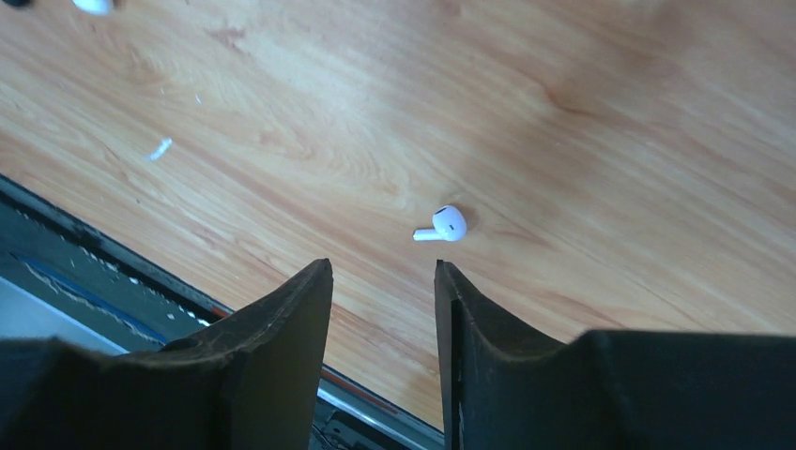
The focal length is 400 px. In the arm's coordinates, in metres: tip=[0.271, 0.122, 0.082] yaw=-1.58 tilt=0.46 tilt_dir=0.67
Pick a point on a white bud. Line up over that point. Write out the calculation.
White bud: pixel (446, 225)
Spot straight below the gripper: (424, 191)
Gap right in the image: about 0.014 m
Gap up in the image: about -0.012 m
Image right, in the arm's axes = (cos(yaw), sin(yaw)) = (cos(-1.58), sin(-1.58)) = (-0.009, -1.000)
Image up, in the arm's axes = (-sin(yaw), cos(yaw)) = (1.000, -0.009)
Move = gap right * image right + gap up * image up = 0.014 * (-0.009, -1.000) + (-0.012) * (1.000, -0.009) = (-0.012, -0.014) m
Target = tip + move = (0.271, 0.122) + (-0.012, -0.014) = (0.259, 0.108) m
Distance to move = sqrt((-0.012)^2 + (-0.014)^2) = 0.018 m
Lined up before moving (within 0.02 m)? 0.018 < 0.02, so yes
